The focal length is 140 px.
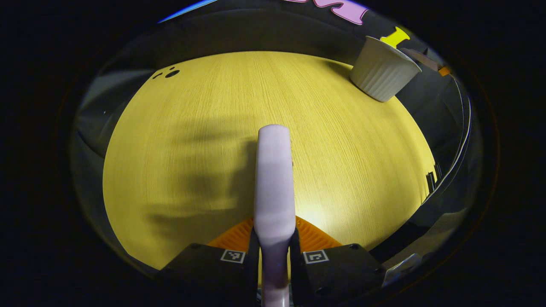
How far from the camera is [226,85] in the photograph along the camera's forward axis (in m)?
0.25

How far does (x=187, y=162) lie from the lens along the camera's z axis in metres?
0.18

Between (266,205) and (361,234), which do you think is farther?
(361,234)

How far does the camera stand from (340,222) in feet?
0.56

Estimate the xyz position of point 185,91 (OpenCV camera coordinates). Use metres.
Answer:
(-0.200, -0.169, 0.231)

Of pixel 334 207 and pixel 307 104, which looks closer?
pixel 334 207

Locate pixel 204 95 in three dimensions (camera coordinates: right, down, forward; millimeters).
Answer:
(-141, -145, 232)

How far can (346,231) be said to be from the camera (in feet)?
0.54

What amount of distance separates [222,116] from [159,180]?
0.536 feet

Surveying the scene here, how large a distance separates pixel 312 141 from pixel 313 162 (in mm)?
41

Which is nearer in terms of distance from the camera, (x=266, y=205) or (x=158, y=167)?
(x=266, y=205)

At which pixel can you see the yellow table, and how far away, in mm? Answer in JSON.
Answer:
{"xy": [192, 127], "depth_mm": 201}

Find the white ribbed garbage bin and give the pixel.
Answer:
[384, 70]

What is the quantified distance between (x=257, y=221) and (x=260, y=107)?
21.1 centimetres

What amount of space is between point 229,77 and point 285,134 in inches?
9.95

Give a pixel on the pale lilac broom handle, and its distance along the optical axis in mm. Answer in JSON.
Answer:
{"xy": [274, 179], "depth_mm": 119}

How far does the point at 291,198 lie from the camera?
11.5 cm

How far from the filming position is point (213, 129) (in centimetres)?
20.4

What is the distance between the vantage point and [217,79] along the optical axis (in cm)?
25.7

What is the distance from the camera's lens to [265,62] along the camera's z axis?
1.017 ft
